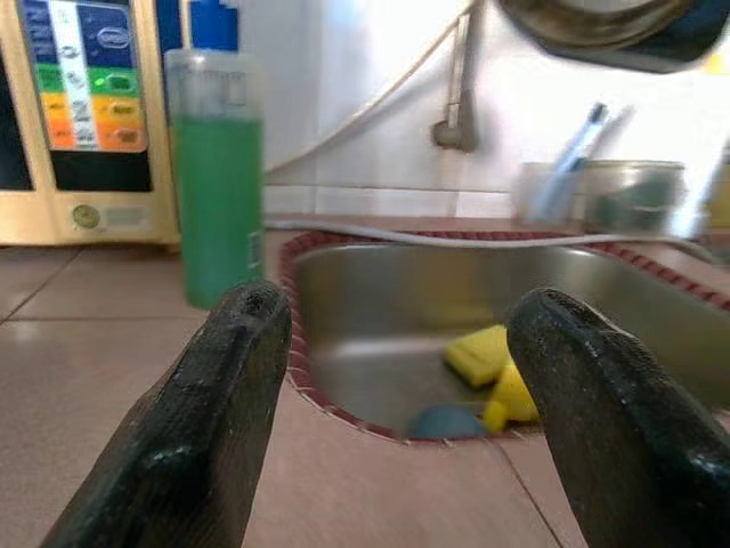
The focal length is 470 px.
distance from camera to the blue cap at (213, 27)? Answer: Approximately 11.1 inches.
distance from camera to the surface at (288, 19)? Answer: Approximately 19.8 inches.
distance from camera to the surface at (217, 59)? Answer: Approximately 11.2 inches.
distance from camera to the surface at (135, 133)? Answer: Approximately 13.9 inches.
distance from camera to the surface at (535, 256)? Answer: Approximately 22.6 inches.
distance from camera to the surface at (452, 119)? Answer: Approximately 21.7 inches.
